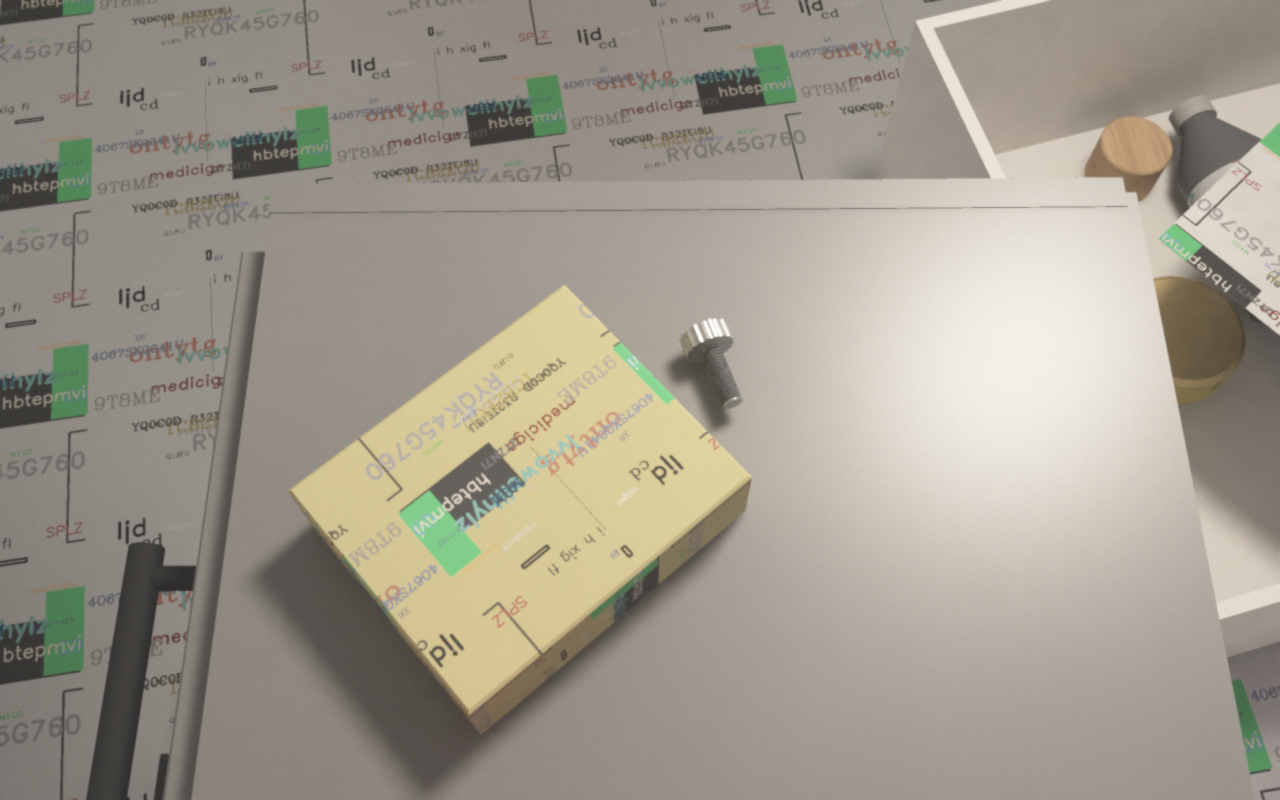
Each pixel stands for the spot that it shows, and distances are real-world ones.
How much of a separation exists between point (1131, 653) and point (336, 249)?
9.88 inches

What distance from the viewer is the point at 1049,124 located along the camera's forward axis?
0.956 metres

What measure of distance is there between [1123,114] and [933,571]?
73.3cm

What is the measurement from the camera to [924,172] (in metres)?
0.866

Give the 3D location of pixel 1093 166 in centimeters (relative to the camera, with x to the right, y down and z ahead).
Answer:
(32.8, -16.9, 94.4)

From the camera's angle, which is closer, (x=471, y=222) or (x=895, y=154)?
(x=471, y=222)

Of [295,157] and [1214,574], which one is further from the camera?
[295,157]

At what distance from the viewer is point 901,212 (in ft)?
1.298

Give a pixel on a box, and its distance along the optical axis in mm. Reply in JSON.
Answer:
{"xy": [523, 504], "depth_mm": 329}

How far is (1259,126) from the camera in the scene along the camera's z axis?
3.222ft

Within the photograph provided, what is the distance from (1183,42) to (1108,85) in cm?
5.5

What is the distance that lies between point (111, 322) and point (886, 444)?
71.5 cm

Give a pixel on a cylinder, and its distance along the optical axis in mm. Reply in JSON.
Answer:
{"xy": [1131, 154], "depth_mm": 923}

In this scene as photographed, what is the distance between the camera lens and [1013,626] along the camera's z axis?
342mm

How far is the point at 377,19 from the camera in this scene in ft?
3.395

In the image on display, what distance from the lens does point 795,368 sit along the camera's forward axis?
37.4 cm

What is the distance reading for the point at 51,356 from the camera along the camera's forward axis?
2.989 feet

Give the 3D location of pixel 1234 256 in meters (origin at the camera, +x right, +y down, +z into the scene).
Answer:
(0.341, -0.082, 0.749)

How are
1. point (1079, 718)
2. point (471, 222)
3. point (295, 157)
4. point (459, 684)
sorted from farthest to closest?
point (295, 157)
point (471, 222)
point (1079, 718)
point (459, 684)
